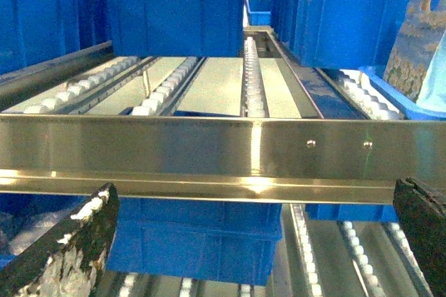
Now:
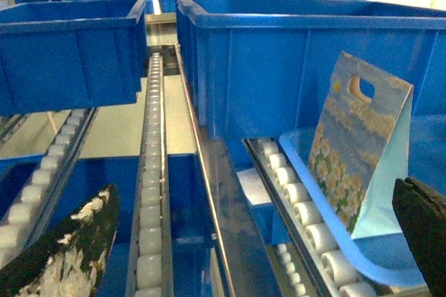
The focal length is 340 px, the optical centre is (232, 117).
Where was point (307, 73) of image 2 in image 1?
[386, 17]
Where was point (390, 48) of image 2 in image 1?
out of view
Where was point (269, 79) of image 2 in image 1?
[354, 18]
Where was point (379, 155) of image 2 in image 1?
[439, 40]
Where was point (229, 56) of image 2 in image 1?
out of view
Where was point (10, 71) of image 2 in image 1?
[149, 20]
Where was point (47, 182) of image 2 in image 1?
[176, 84]
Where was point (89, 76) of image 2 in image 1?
[204, 30]
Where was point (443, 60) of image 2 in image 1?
out of view
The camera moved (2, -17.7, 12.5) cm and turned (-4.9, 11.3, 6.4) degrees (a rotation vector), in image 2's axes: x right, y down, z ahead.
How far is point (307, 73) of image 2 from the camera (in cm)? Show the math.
In image 1: (386, 17)
Lens distortion: small
Without the rotation = (386, 17) rotated by (4.9, -11.3, -6.4) degrees = (301, -21)
Disparity in y = -21 − 73 = -94 px
Pixels from centre = -21 − 117 = -138 px
Depth = (focal length × move down − pixels from centre × move ahead) ÷ disparity = (340 × (-17.7) − (-138) × 12.5) ÷ (-94) = (-6018 − (-1725)) ÷ (-94) = -4293 ÷ (-94) = 45.7 cm
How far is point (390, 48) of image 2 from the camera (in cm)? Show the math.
In image 1: out of view, so can't triangulate
Estimated depth ≈ 46.8 cm
